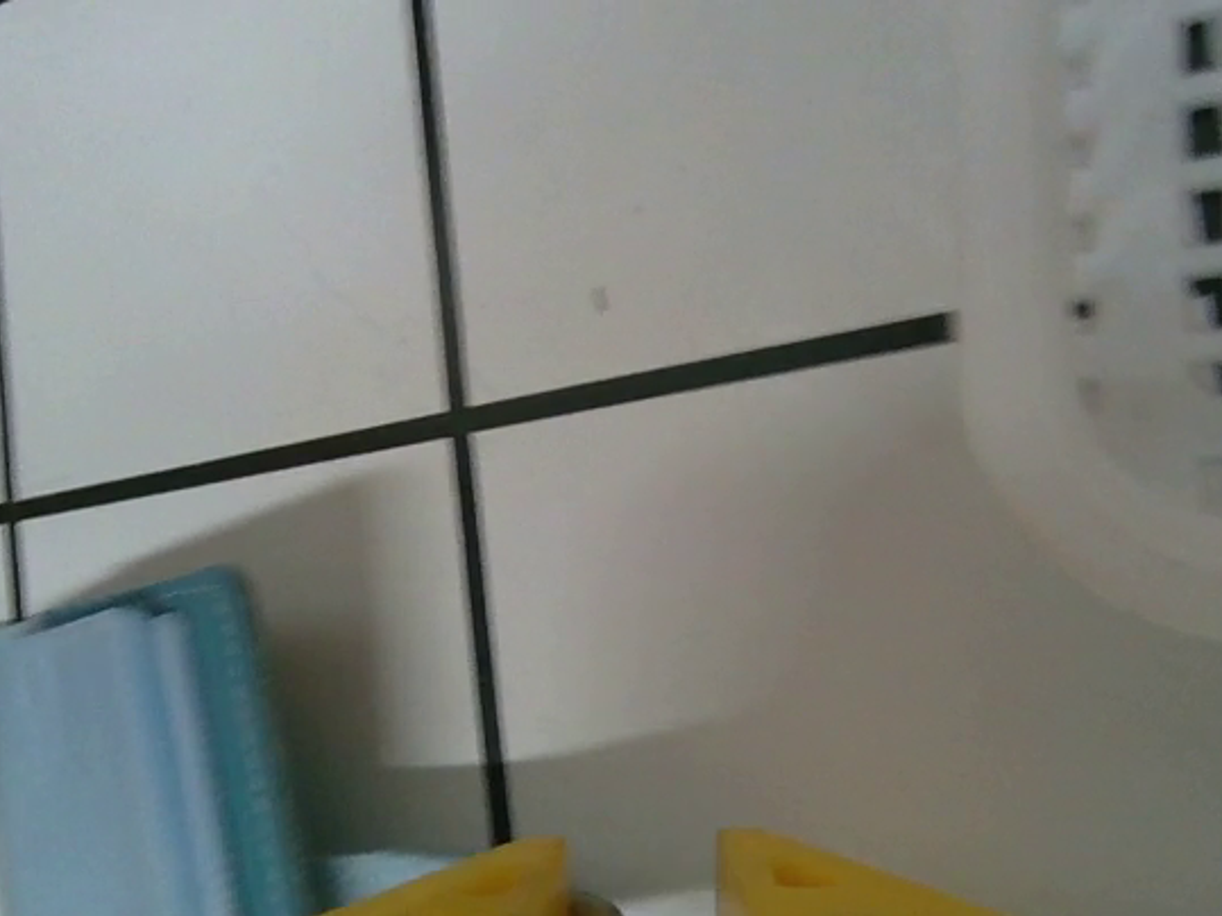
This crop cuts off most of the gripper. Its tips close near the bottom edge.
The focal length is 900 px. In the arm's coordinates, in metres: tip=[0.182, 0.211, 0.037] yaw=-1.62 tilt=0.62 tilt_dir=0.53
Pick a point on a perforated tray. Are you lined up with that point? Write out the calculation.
Perforated tray: pixel (1168, 409)
Where the gripper would land if it went straight down: (719, 817)
Gap right in the image ≈ 0.055 m
Gap up in the image ≈ 0.050 m
Image right, in the arm's axes = (cos(yaw), sin(yaw)) = (cos(-1.62), sin(-1.62)) = (-0.049, -0.999)
Image up, in the arm's axes = (-sin(yaw), cos(yaw)) = (0.999, -0.049)
Move = gap right * image right + gap up * image up = 0.055 * (-0.049, -0.999) + 0.050 * (0.999, -0.049) = (0.047, -0.057) m
Target = tip + move = (0.182, 0.211) + (0.047, -0.057) = (0.229, 0.154) m
Length of the move = sqrt(0.047^2 + (-0.057)^2) = 0.074 m
Lined up (within 0.02 m)? 0.074 >= 0.02, so no
